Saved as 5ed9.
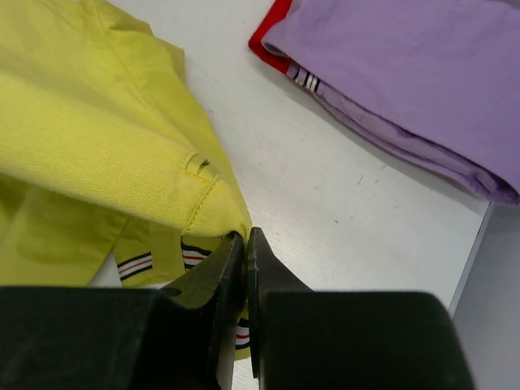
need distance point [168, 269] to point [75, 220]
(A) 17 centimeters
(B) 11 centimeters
(B) 11 centimeters

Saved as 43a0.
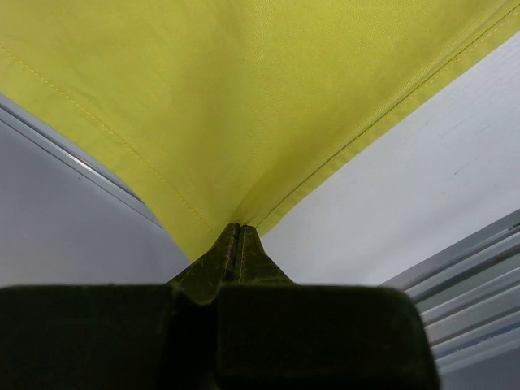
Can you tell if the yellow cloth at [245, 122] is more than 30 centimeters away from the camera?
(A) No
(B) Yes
(A) No

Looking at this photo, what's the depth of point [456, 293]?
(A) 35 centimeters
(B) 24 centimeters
(B) 24 centimeters

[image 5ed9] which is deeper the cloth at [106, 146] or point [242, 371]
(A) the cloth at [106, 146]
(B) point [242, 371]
(A) the cloth at [106, 146]

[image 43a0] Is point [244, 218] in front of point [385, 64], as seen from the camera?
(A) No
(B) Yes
(A) No

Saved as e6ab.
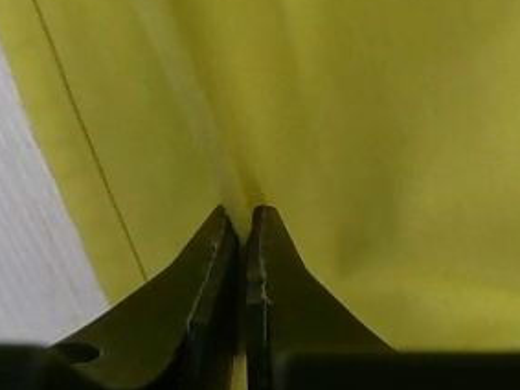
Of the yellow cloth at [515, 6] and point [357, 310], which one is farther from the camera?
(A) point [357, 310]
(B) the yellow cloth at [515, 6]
(A) point [357, 310]

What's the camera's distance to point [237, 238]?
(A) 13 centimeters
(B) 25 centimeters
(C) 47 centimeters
(A) 13 centimeters

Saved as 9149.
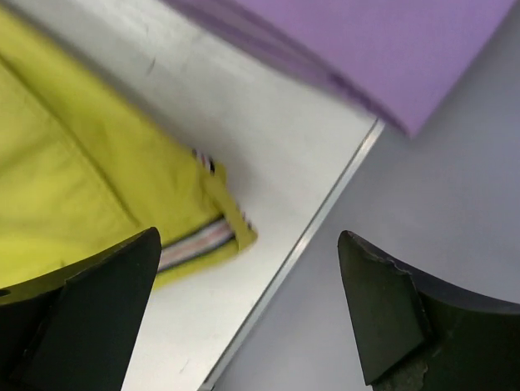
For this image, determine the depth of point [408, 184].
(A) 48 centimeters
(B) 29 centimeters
(B) 29 centimeters

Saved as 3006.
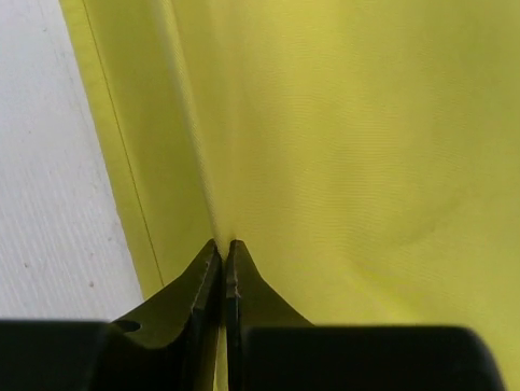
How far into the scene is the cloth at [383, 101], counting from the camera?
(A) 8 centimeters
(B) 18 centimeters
(B) 18 centimeters

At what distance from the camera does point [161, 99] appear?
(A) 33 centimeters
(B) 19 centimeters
(B) 19 centimeters

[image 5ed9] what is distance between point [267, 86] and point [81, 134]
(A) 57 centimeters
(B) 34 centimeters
(B) 34 centimeters

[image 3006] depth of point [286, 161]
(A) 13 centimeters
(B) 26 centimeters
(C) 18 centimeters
(C) 18 centimeters

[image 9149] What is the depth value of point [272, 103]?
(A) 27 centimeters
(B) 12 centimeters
(A) 27 centimeters

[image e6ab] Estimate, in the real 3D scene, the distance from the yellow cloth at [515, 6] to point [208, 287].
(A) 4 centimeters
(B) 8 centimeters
(B) 8 centimeters

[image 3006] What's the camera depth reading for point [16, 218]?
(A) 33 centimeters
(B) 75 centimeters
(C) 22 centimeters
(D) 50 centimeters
(C) 22 centimeters

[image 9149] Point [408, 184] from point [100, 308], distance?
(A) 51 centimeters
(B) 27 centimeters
(B) 27 centimeters

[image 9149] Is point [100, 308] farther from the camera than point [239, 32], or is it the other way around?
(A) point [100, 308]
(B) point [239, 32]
(B) point [239, 32]

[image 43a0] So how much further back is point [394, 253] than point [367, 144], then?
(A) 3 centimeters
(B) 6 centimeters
(B) 6 centimeters

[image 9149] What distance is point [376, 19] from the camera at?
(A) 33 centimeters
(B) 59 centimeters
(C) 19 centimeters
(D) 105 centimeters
(C) 19 centimeters

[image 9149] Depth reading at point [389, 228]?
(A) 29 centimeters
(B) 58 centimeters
(A) 29 centimeters

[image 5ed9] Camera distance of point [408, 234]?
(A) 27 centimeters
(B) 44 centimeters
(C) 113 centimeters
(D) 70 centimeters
(B) 44 centimeters

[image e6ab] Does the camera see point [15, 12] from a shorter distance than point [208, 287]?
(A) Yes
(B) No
(B) No

